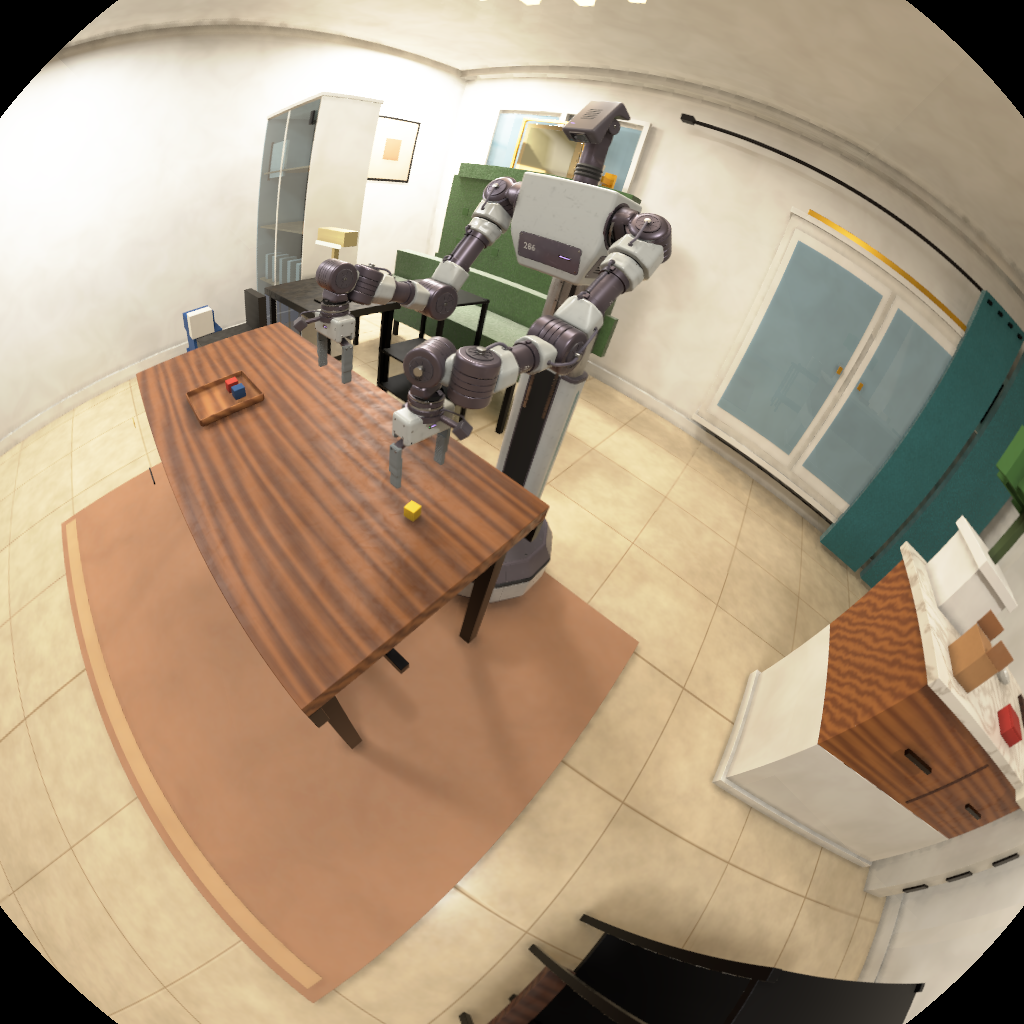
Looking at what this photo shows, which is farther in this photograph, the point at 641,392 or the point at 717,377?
the point at 641,392

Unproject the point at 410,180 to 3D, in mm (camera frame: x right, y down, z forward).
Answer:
(-1112, -3632, 3077)

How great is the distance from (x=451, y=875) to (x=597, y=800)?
577mm

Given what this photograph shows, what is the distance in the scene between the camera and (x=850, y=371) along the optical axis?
6.324 feet

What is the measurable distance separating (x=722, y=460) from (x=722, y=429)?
0.390 metres

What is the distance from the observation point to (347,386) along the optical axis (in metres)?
1.122

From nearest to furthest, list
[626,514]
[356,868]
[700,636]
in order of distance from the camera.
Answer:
[356,868] < [700,636] < [626,514]

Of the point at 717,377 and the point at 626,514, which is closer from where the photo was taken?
the point at 626,514

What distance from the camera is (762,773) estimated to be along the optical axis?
1.021m

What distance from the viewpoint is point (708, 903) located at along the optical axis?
2.623 feet

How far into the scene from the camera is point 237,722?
0.970 meters

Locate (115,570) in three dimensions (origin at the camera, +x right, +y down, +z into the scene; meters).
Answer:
(-1.841, 0.272, 1.121)

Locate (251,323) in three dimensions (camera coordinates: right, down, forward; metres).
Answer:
(-1.573, -1.138, 1.793)

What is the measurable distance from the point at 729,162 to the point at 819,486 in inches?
107.23

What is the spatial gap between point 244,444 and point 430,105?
4436 mm

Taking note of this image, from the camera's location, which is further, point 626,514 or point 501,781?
point 626,514

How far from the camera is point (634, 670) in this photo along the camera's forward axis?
1.528m

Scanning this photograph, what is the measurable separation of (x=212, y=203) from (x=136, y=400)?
1.728 metres

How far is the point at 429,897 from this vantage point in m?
0.753

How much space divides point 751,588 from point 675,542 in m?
0.591

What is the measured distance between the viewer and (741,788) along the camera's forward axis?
1126 millimetres

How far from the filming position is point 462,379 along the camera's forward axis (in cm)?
55.2

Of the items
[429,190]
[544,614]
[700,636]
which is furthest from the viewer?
[429,190]
